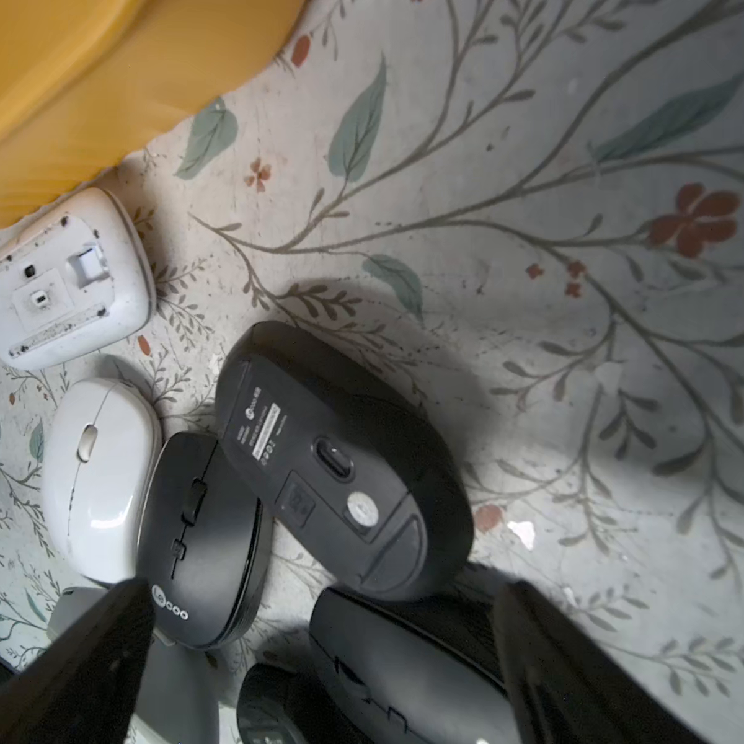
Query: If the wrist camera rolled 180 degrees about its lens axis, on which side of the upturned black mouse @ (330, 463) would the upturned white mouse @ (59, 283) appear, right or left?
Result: right
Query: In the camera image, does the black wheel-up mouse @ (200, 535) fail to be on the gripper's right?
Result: yes
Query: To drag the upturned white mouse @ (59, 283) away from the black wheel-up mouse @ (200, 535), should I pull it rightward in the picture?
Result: no
